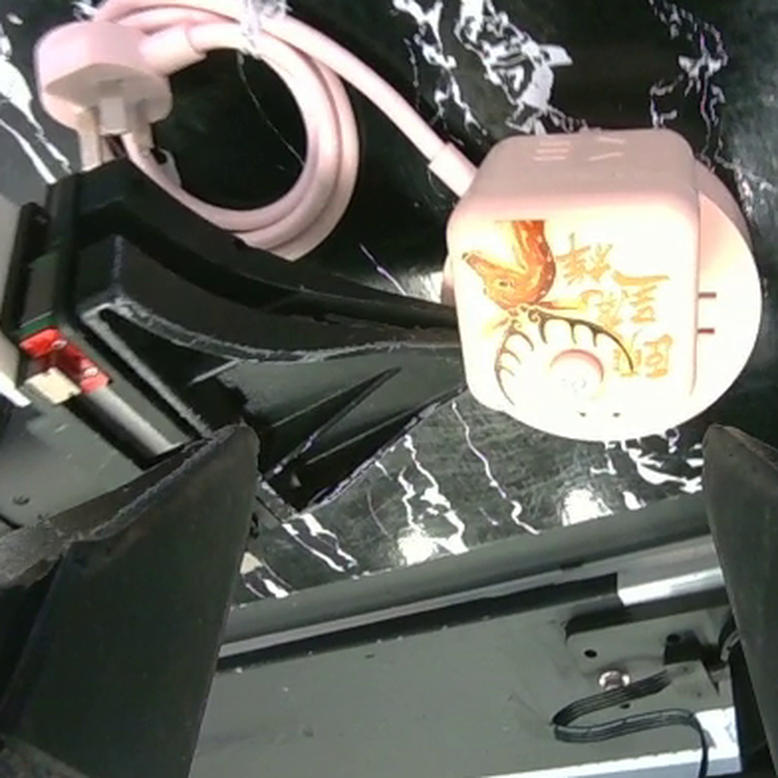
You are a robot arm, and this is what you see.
Question: The pale pink cube socket, left or right of the fingertips, and how much? (Unit: mm) No need to be exact.
Answer: right by 28 mm

Question: Let me know the depth of the pale pink cube socket. (Unit: mm) No need to be exact.
Answer: about 172 mm

